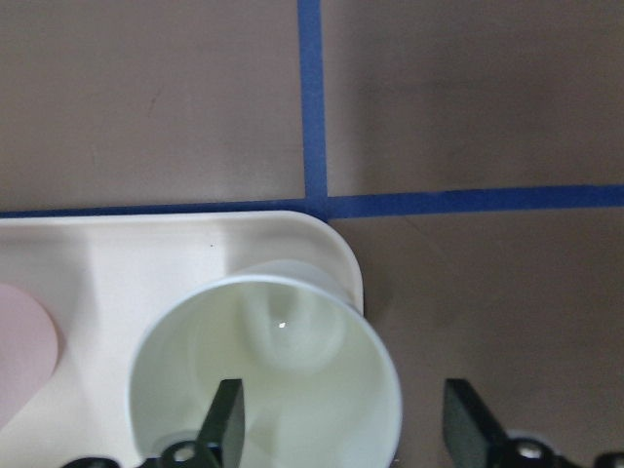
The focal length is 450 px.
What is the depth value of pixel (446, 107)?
Close to 19.6 centimeters.
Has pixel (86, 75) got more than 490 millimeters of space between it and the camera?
No.
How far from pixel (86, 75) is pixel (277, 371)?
Estimated: 15.8 centimeters.
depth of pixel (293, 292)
20.6 centimeters or so.
